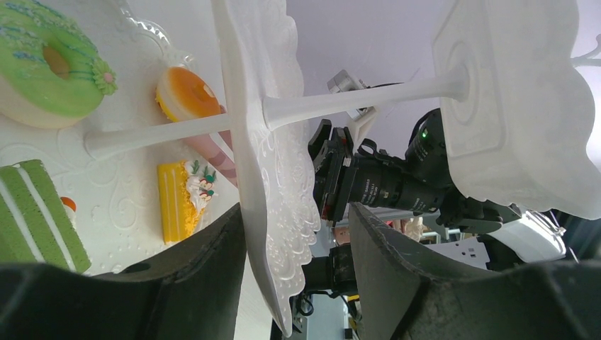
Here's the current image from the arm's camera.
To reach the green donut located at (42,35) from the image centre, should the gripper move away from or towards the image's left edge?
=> towards
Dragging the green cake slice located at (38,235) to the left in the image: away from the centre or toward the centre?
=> away from the centre
